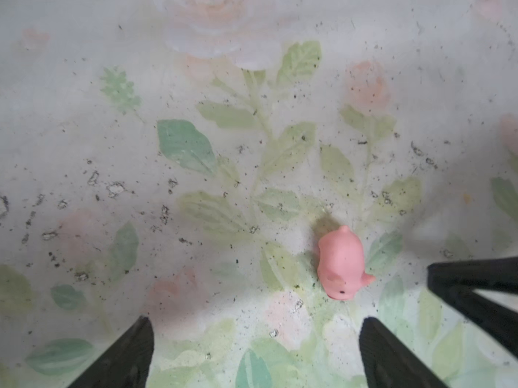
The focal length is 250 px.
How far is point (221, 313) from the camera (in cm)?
17.2
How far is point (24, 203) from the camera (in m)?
0.160
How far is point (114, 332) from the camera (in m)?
0.160
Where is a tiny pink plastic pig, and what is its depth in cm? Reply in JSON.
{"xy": [342, 273], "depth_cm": 16.7}
